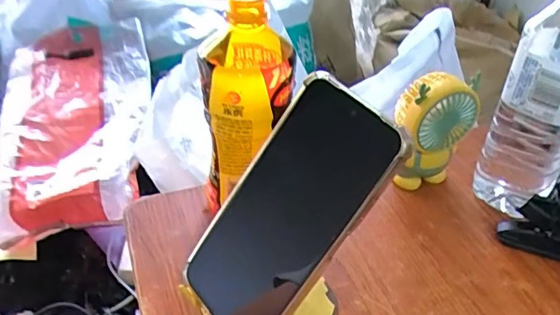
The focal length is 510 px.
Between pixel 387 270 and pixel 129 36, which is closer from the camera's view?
pixel 387 270

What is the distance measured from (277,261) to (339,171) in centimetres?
10.0

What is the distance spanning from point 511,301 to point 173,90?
53.3cm

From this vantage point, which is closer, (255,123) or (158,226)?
(255,123)

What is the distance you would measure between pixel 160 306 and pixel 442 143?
0.896 ft

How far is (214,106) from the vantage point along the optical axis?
0.37 meters

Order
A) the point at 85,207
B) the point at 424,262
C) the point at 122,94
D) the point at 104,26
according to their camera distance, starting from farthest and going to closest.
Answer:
1. the point at 104,26
2. the point at 122,94
3. the point at 85,207
4. the point at 424,262

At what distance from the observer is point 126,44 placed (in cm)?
97.1

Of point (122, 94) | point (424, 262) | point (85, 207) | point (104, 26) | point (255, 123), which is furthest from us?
point (104, 26)

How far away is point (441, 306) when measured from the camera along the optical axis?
1.253ft

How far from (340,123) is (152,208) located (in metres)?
0.20

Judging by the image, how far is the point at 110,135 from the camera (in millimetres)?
816

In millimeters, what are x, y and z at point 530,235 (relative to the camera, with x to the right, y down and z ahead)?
(208, 65, 425)

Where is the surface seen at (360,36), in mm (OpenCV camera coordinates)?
(280, -418, 1781)

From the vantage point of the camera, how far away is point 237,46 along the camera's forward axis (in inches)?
16.08

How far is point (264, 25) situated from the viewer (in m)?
0.36

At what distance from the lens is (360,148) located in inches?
14.97

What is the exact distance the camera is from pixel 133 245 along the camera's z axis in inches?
16.54

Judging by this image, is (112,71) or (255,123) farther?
(112,71)

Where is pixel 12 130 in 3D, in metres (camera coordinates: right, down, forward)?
(-0.441, -0.044, 0.846)

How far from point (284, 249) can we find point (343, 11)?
3.545 feet

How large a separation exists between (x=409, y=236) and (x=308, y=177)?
0.12 meters

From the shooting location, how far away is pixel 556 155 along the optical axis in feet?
1.33
